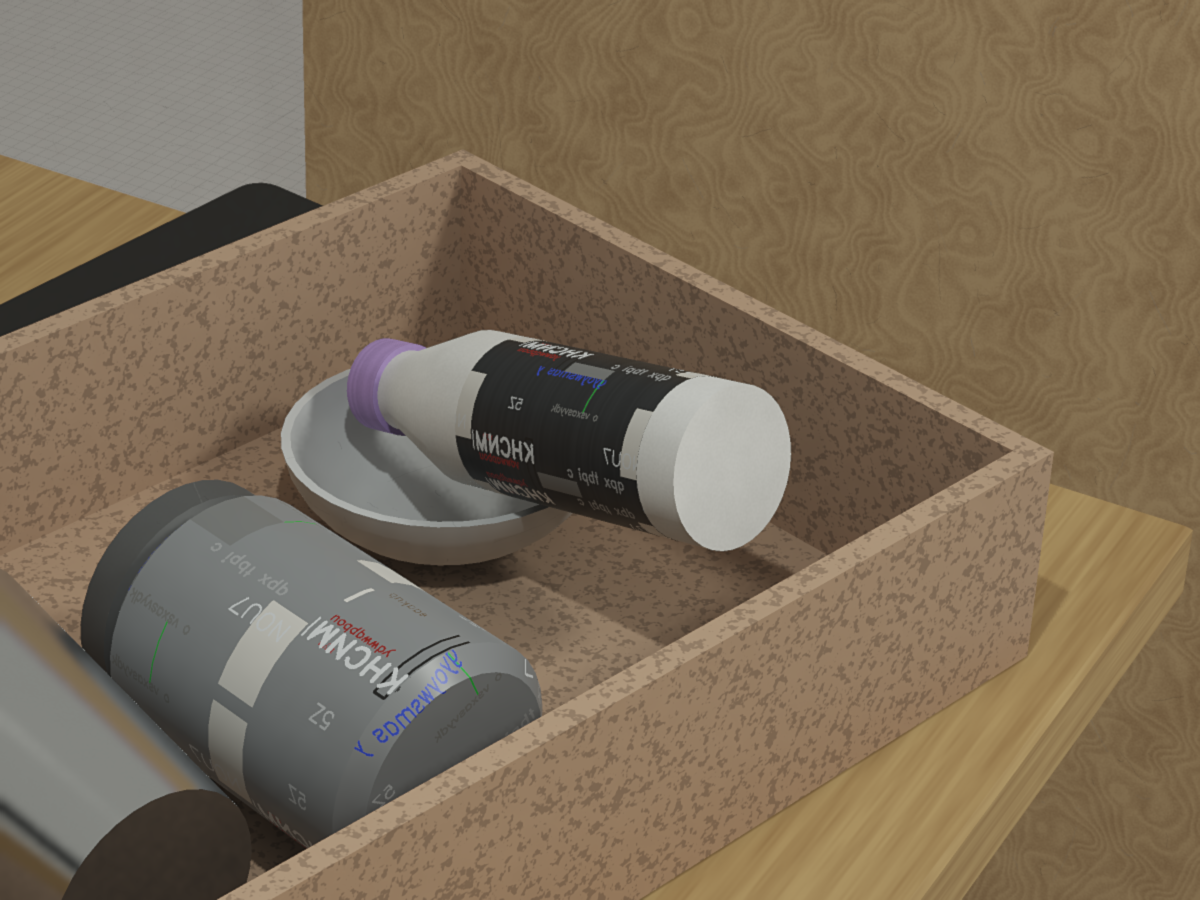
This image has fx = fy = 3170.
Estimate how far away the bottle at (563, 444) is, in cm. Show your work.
Physical span ≈ 4.8 cm
Edge pixels: (550, 506), (585, 349)
Apparent span = √((585 - 550)² + (506 - 349)²) = 161 px
Depth = focal length × physical span / apparent span = 3170 × 4.8 / 161 = 94.5 cm
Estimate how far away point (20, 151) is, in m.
2.803
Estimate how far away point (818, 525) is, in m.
1.019
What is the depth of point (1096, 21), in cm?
127.6
